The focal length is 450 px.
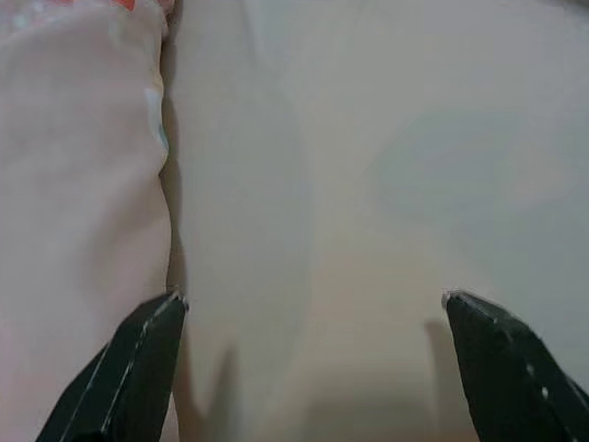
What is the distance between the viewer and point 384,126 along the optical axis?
0.663 feet

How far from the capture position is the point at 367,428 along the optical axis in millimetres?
140

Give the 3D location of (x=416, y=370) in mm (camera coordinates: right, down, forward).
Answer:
(39, 47, 140)

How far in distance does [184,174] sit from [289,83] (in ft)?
0.253

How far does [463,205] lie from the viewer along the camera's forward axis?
0.526 feet

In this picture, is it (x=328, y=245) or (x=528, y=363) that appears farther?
(x=328, y=245)

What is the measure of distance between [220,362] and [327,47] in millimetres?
177

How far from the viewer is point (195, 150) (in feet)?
0.753

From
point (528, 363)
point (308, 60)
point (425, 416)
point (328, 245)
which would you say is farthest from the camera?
point (308, 60)

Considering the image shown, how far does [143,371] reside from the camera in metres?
0.081

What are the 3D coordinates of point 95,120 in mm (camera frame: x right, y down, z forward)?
(-81, -41, 180)

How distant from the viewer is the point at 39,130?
0.165 m

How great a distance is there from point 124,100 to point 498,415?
18.6cm

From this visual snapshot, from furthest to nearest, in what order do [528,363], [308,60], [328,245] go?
[308,60] → [328,245] → [528,363]

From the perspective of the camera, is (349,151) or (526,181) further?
(349,151)

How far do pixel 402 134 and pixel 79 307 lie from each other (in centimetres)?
14.2

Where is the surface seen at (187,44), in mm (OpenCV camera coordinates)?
(-66, -109, 275)

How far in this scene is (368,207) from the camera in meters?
0.183

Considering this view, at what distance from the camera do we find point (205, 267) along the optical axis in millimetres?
189

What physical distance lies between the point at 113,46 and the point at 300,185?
0.371 feet

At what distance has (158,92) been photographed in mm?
219

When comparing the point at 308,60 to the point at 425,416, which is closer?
the point at 425,416

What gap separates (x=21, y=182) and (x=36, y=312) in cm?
5.1
